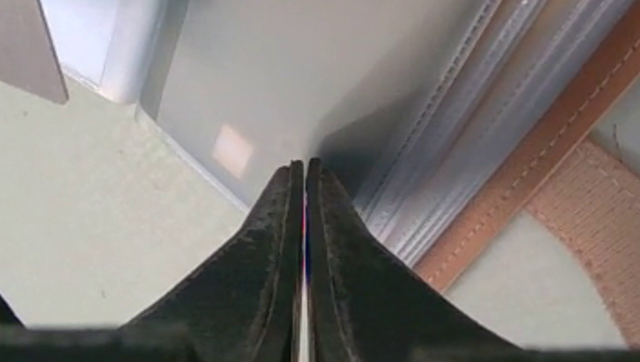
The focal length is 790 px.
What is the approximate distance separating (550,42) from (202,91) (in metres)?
0.073

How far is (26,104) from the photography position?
0.766 ft

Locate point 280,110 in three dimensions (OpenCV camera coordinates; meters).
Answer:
(-0.007, -0.014, 0.149)

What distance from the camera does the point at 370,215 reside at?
151mm

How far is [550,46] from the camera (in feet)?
0.376

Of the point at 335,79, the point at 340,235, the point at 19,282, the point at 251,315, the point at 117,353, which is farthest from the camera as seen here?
the point at 19,282

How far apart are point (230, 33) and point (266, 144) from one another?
24mm

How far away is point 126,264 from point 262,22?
0.130 metres

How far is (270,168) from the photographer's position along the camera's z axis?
15.9 cm

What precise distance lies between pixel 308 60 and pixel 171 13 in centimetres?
3.3

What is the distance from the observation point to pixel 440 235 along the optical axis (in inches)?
5.92

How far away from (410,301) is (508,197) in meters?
0.062

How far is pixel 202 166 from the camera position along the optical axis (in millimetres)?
172

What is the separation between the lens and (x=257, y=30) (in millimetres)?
142

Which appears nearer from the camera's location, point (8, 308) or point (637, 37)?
point (637, 37)

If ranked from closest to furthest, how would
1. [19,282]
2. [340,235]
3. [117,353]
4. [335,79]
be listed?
[117,353] → [340,235] → [335,79] → [19,282]

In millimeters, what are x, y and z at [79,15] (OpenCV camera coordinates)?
(-52, -36, 166)

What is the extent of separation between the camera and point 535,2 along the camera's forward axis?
111mm

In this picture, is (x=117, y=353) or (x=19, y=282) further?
(x=19, y=282)

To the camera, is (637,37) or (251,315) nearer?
(251,315)

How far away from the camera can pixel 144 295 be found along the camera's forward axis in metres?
0.250

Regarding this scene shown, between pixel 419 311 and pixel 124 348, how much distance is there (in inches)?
2.08

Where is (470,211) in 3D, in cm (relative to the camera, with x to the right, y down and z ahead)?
(2.7, 0.5, 14.6)
